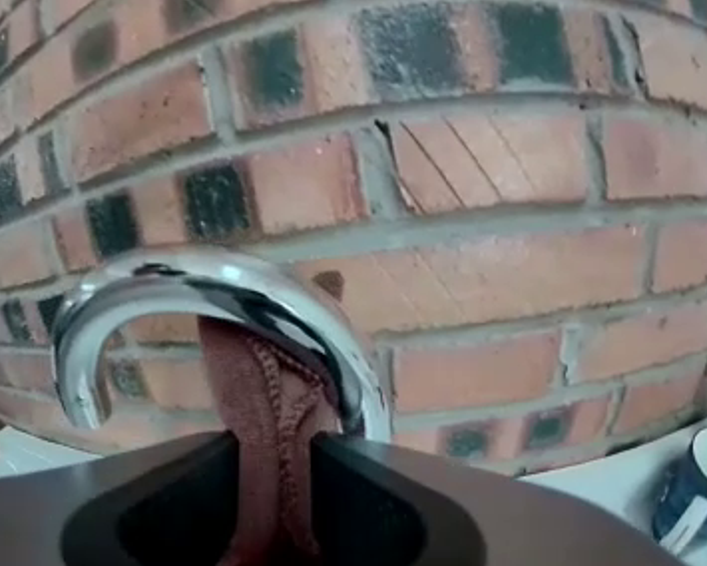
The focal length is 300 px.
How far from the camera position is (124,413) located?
208 mm

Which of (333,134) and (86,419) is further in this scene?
(333,134)

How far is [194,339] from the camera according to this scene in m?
0.183

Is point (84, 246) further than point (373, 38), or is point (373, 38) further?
point (84, 246)

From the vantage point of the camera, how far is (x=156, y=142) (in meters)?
0.142

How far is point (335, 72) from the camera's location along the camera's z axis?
13.7cm

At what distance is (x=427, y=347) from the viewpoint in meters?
0.184

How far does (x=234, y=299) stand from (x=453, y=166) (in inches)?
5.03

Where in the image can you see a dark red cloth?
(259,549)

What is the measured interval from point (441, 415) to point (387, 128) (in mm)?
183

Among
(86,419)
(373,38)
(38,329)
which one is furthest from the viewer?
(38,329)

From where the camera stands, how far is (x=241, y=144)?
0.146 m

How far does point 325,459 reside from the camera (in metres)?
0.088

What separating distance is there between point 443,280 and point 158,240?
0.566 ft

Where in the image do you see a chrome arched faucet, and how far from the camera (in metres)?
(148,305), 0.079 metres

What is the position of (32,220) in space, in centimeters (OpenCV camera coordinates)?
(-24.5, -5.2, 15.0)

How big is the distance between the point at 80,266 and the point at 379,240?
0.694ft

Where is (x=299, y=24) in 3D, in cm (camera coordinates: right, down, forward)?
(-2.1, -13.4, 12.7)

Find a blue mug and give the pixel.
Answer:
(706, 485)

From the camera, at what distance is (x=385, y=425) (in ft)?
0.397
